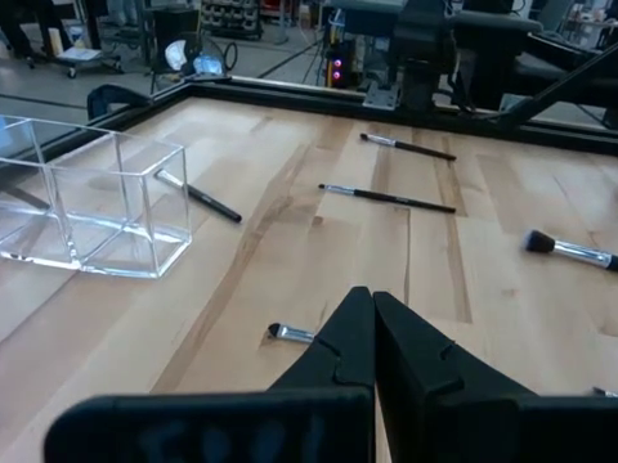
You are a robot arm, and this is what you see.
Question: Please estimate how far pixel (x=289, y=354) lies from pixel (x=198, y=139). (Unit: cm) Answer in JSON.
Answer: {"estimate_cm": 36.2}

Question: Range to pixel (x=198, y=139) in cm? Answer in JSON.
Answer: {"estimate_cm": 52.8}

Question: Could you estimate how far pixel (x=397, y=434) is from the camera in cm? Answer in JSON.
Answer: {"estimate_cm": 7.7}

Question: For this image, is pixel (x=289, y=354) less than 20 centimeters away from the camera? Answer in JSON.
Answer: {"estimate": false}

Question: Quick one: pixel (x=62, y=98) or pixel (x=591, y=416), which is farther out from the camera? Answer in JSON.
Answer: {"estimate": "pixel (x=62, y=98)"}

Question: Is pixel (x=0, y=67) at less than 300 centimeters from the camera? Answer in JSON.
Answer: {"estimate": false}

